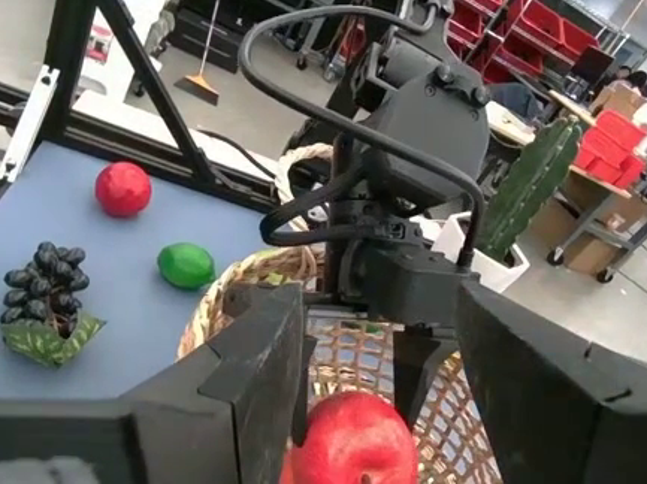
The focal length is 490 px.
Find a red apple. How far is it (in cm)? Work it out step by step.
Pixel: (356, 451)
Endpoints: (307, 437), (411, 437)
Apparent span = 411 − 307 = 104 px
Real span ≈ 6.6 cm
Distance from the camera = focal length × real span ÷ apparent span = 490 × 6.6 ÷ 104 = 31.1 cm
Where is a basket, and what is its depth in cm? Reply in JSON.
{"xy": [350, 365], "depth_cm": 50.2}
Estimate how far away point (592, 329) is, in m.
2.98
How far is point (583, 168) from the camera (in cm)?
287.1
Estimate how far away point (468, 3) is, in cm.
407.6
